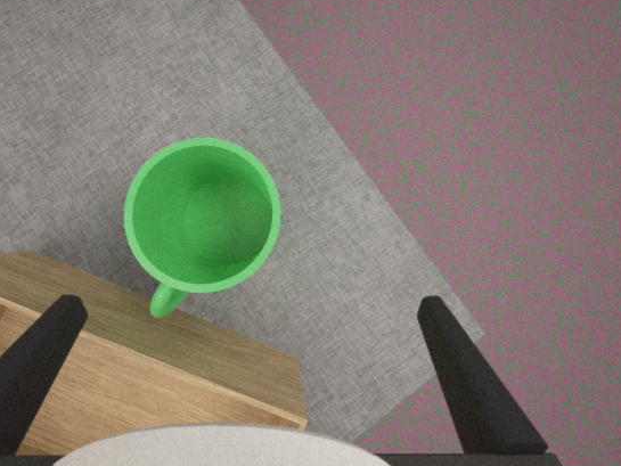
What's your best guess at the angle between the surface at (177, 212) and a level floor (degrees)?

89

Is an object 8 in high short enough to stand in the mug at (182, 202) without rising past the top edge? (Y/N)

N

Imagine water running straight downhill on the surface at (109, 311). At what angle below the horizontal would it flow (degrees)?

90

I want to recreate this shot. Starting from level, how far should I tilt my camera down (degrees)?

84

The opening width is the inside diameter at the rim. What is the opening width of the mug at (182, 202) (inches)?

3

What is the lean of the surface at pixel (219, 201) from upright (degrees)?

90

